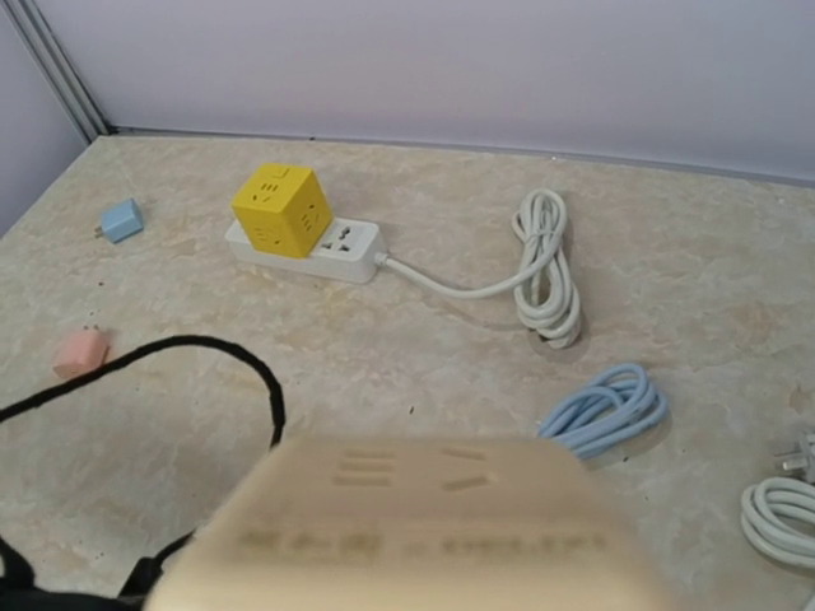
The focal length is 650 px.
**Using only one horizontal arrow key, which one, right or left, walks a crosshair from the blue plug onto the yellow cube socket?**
right

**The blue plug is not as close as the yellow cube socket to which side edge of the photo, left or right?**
right

